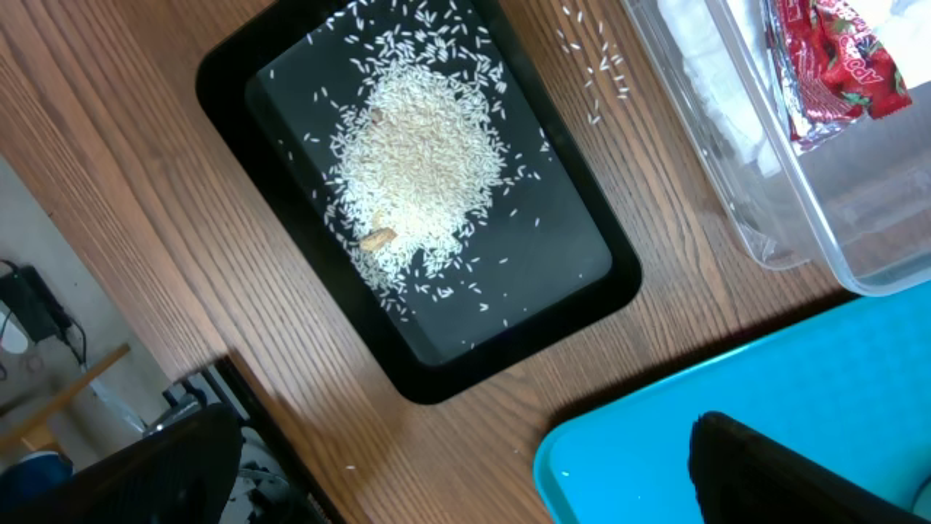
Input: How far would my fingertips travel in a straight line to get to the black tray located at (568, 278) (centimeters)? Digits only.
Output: 26.2
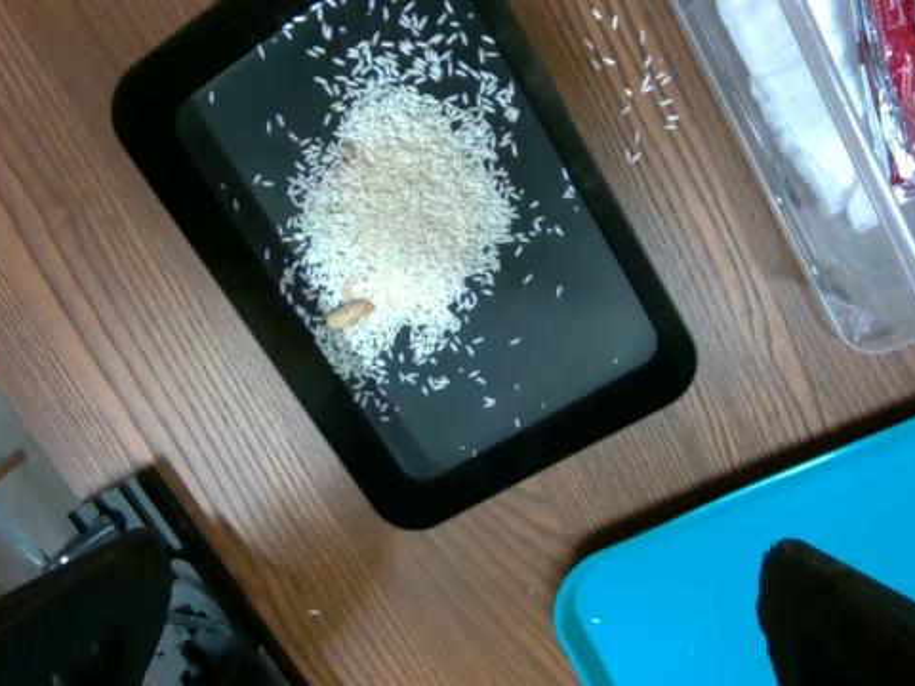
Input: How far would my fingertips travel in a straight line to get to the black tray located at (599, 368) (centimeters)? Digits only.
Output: 26.3
